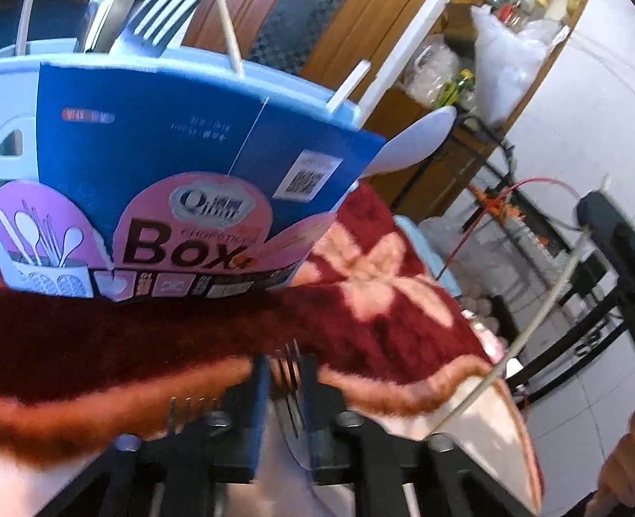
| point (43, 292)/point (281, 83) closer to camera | Point (43, 292) |
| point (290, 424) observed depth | 11.9 cm |
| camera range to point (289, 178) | 10.5 cm |
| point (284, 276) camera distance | 18.1 cm |
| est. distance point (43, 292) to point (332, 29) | 141.3 cm |
